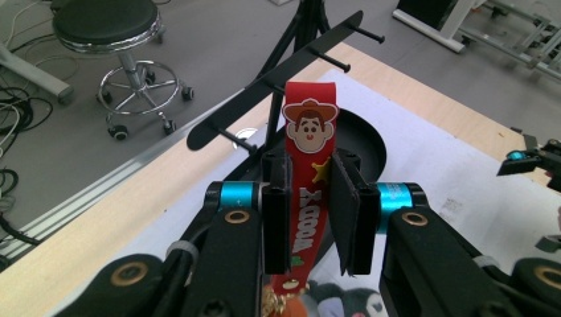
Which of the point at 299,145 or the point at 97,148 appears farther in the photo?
the point at 97,148

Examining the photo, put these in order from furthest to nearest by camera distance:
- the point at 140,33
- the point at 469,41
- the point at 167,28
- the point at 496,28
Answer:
1. the point at 496,28
2. the point at 469,41
3. the point at 167,28
4. the point at 140,33

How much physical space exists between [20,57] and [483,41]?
8.701 ft

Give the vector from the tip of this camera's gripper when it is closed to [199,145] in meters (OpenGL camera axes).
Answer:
(-0.072, 0.016, -0.107)

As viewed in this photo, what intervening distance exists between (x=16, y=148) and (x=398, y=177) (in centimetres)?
139.8

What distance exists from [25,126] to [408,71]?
192.1cm

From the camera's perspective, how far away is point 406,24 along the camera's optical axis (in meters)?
1.990

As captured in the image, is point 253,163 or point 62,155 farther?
point 62,155

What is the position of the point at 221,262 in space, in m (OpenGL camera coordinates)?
(-0.011, -0.020, -0.054)

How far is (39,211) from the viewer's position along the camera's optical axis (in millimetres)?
989

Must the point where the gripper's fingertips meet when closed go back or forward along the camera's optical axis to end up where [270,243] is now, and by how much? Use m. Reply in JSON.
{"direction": "back", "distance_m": 0.034}

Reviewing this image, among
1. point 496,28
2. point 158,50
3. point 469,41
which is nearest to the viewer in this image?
point 158,50

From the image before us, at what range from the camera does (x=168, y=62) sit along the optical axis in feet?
4.895

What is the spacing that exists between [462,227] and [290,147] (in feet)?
1.297

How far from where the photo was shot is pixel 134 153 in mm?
1154

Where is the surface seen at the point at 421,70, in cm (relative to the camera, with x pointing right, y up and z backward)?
(85.0, 52.2, -170.4)

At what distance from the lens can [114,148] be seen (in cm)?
116.2

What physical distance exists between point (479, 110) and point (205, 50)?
1.532 metres

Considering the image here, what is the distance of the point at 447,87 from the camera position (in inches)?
64.24

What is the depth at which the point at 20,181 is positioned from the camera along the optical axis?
1045 mm

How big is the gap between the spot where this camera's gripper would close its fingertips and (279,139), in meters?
0.321

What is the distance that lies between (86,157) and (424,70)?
1807mm

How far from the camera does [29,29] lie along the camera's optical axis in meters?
1.535

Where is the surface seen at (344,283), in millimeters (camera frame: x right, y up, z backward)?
(77, -148, -336)

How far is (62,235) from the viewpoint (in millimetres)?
353

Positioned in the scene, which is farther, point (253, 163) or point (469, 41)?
point (469, 41)

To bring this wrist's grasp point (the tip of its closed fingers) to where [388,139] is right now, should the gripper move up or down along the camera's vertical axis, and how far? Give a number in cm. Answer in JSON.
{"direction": "up", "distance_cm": 3.7}
